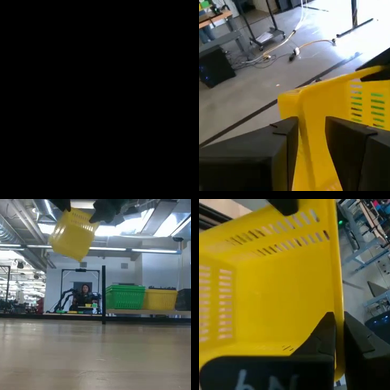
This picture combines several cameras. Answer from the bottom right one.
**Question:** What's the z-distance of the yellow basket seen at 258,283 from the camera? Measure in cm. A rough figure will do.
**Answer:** I'd say 23 centimeters.

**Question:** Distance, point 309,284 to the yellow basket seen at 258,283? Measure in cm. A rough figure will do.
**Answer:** It comes to 7 centimeters.

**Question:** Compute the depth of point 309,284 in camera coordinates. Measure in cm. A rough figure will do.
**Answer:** Close to 19 centimeters.

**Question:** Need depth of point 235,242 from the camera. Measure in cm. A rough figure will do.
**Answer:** 21 centimeters from the camera.

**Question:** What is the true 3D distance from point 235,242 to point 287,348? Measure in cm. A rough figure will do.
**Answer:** It's about 13 centimeters.

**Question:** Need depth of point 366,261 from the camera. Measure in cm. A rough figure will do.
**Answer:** Point 366,261 sits about 356 centimeters away.

